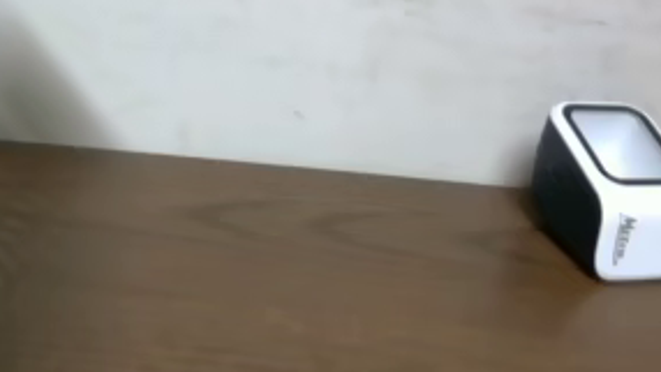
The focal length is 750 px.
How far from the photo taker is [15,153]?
1.892 feet

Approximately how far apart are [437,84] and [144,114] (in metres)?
0.230

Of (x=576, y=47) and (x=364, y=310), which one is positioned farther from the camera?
(x=576, y=47)

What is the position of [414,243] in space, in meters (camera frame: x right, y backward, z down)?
(0.058, -0.530, 0.041)

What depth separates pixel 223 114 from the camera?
0.597m

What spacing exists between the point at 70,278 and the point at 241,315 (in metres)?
0.105

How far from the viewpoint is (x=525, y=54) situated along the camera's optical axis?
593 millimetres

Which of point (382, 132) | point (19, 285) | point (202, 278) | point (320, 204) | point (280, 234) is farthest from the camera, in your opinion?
point (382, 132)

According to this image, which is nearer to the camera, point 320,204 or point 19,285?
point 19,285

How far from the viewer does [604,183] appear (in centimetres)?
49.7

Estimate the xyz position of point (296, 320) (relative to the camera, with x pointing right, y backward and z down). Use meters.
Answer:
(-0.020, -0.425, 0.077)

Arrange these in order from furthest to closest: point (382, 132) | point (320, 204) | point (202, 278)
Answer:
point (382, 132) > point (320, 204) > point (202, 278)

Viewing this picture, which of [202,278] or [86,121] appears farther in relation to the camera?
[86,121]

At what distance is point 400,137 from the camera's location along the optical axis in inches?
24.17

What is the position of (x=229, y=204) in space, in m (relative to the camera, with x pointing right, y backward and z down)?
(-0.074, -0.546, 0.014)

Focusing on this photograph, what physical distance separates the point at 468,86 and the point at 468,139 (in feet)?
0.143

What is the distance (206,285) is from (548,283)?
0.227 meters

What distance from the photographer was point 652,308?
488 mm

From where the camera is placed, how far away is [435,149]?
0.619 m

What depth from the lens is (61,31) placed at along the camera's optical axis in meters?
0.564

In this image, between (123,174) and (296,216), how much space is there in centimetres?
13.8

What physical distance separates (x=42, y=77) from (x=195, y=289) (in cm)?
24.4

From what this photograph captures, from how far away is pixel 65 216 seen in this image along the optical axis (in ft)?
1.642
